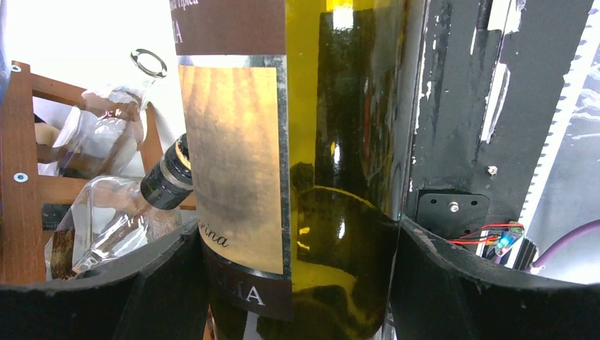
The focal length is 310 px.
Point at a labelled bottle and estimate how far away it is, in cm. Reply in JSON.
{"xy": [290, 61], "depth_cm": 6.3}
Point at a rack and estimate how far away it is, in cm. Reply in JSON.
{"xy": [30, 189], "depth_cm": 21.4}
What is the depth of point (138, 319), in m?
0.068
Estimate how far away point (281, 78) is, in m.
0.065
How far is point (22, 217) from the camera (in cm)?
20.3
